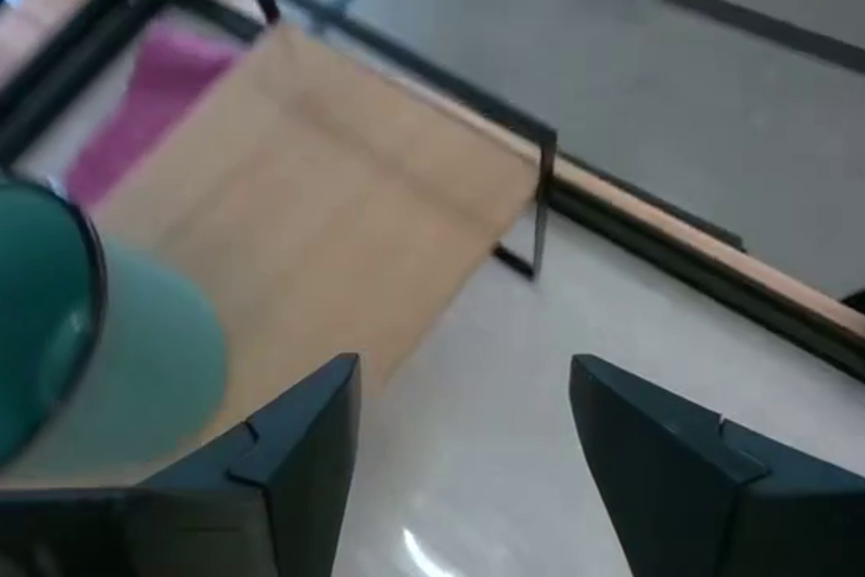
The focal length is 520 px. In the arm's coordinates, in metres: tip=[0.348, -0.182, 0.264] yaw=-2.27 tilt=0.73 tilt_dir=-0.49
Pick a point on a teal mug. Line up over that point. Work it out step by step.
Teal mug: pixel (50, 337)
Spot straight below the gripper: (520, 451)
Offset right in the image ≈ -0.205 m
Offset up in the image ≈ 0.042 m
Image right, in the arm's axes = (cos(yaw), sin(yaw)) = (cos(-2.27), sin(-2.27)) = (-0.644, -0.765)
Image up, in the arm's axes = (-sin(yaw), cos(yaw)) = (0.765, -0.644)
Move = offset right × image right + offset up × image up = -0.205 × (-0.644, -0.765) + 0.042 × (0.765, -0.644) = (0.164, 0.130) m
Goal = tip + move = (0.348, -0.182) + (0.164, 0.130) = (0.512, -0.052) m
Length of the move = √(0.164² + 0.130²) = 0.209 m
Lined up to begin with (within 0.02 m)? 0.209 ≥ 0.02, so no
